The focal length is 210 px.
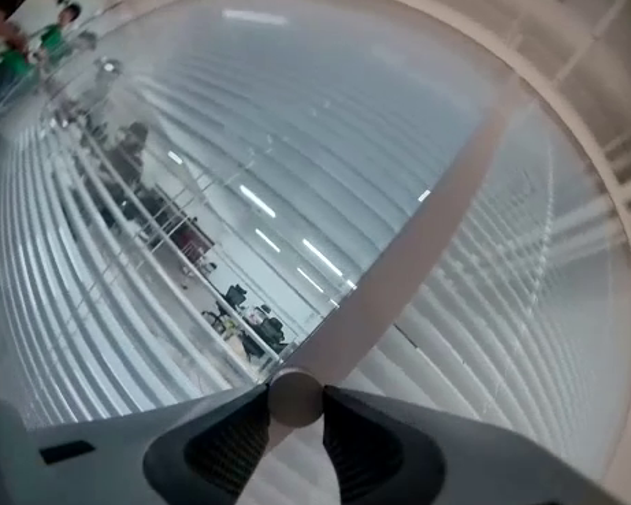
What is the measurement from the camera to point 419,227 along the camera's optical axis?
0.463 feet

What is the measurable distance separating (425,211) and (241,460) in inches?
7.39

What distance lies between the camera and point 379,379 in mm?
114

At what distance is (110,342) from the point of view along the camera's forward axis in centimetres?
9.6

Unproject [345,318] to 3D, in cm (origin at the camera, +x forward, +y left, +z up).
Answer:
(11.2, -1.7, -3.7)

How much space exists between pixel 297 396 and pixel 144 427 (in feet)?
0.239

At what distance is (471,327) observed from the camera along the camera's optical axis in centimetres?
13.7

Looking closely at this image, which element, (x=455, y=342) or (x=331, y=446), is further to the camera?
(x=455, y=342)

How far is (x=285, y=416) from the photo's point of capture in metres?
0.088

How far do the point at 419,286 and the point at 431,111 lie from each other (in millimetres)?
227

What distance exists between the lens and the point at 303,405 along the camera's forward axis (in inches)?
3.57

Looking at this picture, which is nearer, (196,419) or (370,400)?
(196,419)

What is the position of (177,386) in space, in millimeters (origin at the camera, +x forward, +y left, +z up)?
(97, 87, -83)

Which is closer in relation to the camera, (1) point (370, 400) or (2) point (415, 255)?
(1) point (370, 400)

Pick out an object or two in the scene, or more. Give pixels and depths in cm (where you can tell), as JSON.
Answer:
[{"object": "pale wand", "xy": [408, 248], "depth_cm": 13.4}, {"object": "blind", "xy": [177, 178]}]

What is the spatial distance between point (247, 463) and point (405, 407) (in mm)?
79

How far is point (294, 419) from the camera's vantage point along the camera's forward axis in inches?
3.46

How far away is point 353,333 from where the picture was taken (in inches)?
4.39
